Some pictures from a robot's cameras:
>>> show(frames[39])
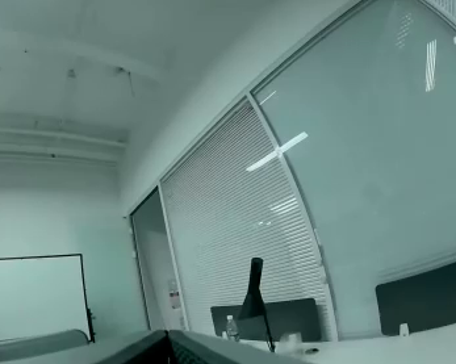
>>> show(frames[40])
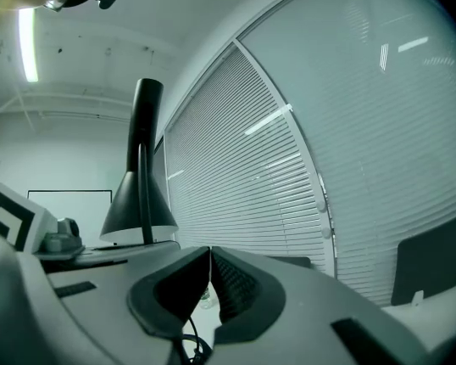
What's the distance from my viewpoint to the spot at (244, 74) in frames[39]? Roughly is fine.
1.5 m
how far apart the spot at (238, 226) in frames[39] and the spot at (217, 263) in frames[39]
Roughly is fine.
0.3 m
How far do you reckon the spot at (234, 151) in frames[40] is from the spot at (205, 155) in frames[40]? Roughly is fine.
0.3 m
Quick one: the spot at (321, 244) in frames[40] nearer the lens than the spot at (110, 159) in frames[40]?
yes
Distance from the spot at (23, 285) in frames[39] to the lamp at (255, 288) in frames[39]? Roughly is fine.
1.9 m
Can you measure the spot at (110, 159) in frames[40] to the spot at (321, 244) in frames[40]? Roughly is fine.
2.7 m
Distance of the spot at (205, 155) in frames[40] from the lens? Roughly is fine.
0.9 m
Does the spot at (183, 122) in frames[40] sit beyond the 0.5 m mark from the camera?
yes
